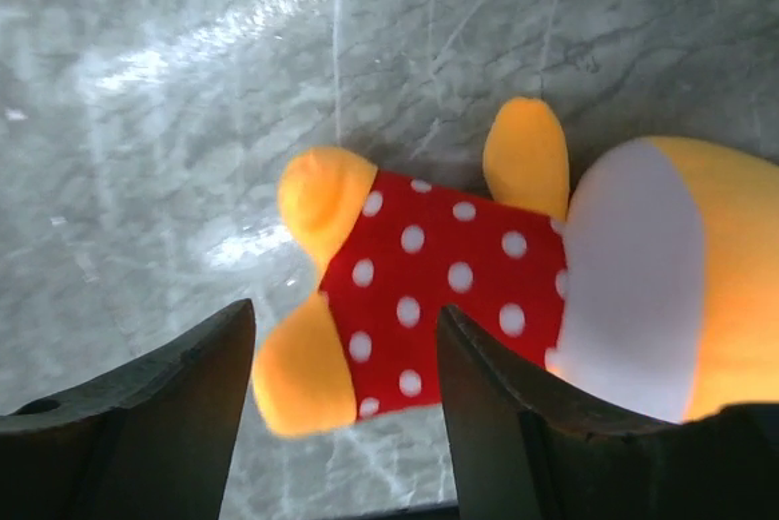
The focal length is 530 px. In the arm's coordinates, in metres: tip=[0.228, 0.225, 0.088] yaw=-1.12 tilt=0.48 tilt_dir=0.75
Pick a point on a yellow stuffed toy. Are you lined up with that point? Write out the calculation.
Yellow stuffed toy: pixel (638, 288)
Where the gripper would land: (358, 275)
Error right in the picture ≈ 0.081 m
Error up in the picture ≈ 0.009 m (measured in the arm's xy plane; from this camera angle, the point appears below the landing spot)
Picture right, in the arm's axes = (cos(yaw), sin(yaw)) = (cos(-1.12), sin(-1.12)) = (0.436, -0.900)
Picture up, in the arm's axes = (-sin(yaw), cos(yaw)) = (0.900, 0.436)
Move = error right · picture right + error up · picture up = 0.081 · (0.436, -0.900) + 0.009 · (0.900, 0.436) = (0.043, -0.069) m
Target = tip + move = (0.228, 0.225) + (0.043, -0.069) = (0.271, 0.156) m
Length of the move = √(0.043² + (-0.069)²) = 0.081 m
Lined up (within 0.02 m)? 0.081 ≥ 0.02, so no
